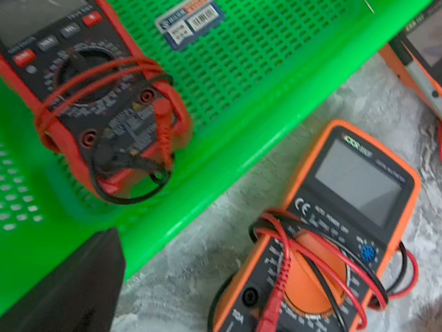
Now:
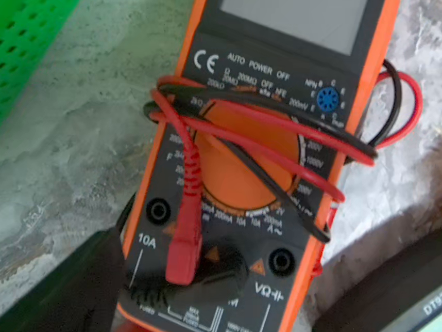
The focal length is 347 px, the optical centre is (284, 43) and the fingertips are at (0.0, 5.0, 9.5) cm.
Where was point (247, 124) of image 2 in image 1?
[322, 252]
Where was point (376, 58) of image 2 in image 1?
[398, 235]
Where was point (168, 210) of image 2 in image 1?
[256, 298]
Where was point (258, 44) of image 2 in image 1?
[333, 205]
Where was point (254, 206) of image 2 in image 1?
[311, 312]
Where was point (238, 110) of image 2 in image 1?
[319, 241]
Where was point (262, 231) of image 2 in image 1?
[313, 331]
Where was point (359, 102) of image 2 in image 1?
[385, 260]
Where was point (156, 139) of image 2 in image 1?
[260, 246]
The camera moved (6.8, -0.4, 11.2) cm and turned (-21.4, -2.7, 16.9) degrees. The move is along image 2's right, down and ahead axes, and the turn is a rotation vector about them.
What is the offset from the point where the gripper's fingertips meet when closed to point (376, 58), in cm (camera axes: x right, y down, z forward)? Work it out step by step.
In image 1: (398, 235)
Lens distortion: small
With the camera's turn undone = (398, 235) rotated by (21.4, 2.7, -16.9) degrees = (432, 54)
Disparity in x = 432 − 376 = 56 px
Pixels from centre = 432 − 284 = 148 px
Depth = (focal length × move right − pixels from centre × move ahead) / disparity = (347 × 6.8 − 148 × 11.2) / 56 = (2359.6 − 1657.6) / 56 = 702 / 56 = 12.5 cm
Right of the camera = (x − centre x) × depth / focal length = (376 − 284) × 12.5 / 347 = 3.3 cm
Down from the camera = (y − centre y) × depth / focal length = (58 − 43) × 12.5 / 347 = 0.5 cm
Offset = (right, down, depth) − fingertips = (3.3, 0.5, 12.5) − (0.0, 5.0, 9.5) = (3.3, -4.5, 3.0) cm
Between the fingers? no
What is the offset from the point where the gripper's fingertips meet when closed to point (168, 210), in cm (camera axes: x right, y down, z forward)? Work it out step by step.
In image 1: (256, 298)
Lens distortion: small
With the camera's turn undone = (256, 298) rotated by (21.4, 2.7, -16.9) degrees = (321, 133)
Disparity in x = 321 − 168 = 153 px
Pixels from centre = 321 − 284 = 37 px
Depth = (focal length × move right − pixels from centre × move ahead) / disparity = (347 × 6.8 − 37 × 11.2) / 153 = (2359.6 − 414.4) / 153 = 1945.2 / 153 = 12.7 cm
Right of the camera ≈ -4.3 cm
Down from the camera ≈ 5.7 cm
Offset = (right, down, depth) − fingertips = (-4.3, 5.7, 12.7) − (0.0, 5.0, 9.5) = (-4.3, 0.7, 3.2) cm
Between the fingers? no
